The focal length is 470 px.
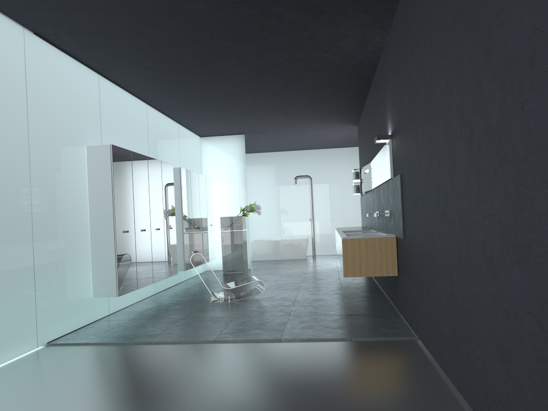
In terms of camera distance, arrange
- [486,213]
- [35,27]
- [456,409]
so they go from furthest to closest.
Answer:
[35,27] > [456,409] > [486,213]

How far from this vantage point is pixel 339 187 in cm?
1673

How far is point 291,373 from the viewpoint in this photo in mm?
4274

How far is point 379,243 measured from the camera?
6.49 meters

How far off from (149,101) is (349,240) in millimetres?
5110

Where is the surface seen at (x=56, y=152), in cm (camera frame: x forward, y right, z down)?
(617, -282, -83)

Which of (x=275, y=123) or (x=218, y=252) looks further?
(x=218, y=252)

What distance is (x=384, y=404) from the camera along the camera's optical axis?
137 inches

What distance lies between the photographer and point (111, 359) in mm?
4992

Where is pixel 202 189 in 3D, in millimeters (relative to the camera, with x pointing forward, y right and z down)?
(11761, -1784, -661)

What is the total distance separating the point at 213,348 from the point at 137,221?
10.4 feet

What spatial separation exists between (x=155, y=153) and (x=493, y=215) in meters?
8.10

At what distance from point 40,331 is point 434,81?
5.10 metres

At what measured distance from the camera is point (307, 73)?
7.92 meters

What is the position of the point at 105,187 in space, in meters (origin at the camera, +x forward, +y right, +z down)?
(6.90, -2.45, -0.42)

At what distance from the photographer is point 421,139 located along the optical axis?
454cm

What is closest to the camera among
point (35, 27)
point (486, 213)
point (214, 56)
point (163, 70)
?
point (486, 213)

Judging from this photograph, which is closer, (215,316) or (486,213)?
(486,213)

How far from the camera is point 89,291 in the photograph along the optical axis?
6.82 m

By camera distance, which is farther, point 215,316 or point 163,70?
point 163,70

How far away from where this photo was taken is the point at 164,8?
5293 mm

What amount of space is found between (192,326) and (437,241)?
142 inches

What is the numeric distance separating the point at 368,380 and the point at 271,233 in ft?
42.8
